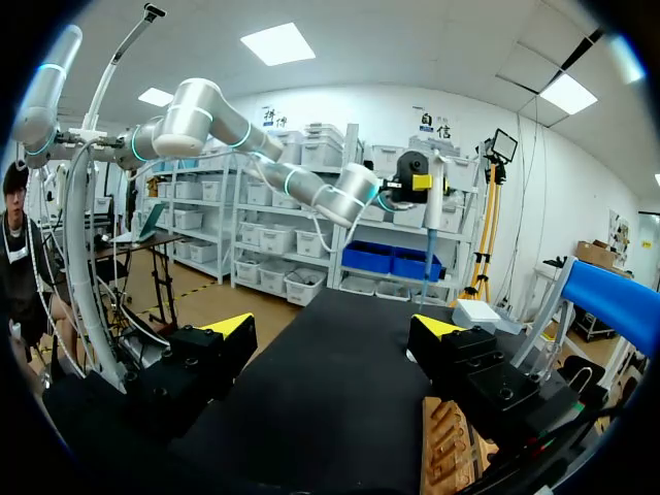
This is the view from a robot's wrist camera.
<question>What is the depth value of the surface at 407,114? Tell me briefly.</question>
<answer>The distance between the lens and the surface at 407,114 is 206.6cm.</answer>
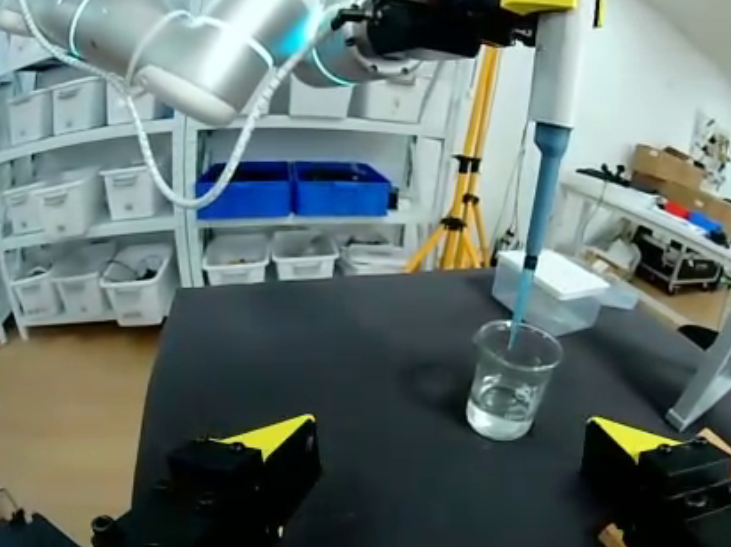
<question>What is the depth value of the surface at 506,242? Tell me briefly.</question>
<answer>The distance between the lens and the surface at 506,242 is 251.9cm.</answer>
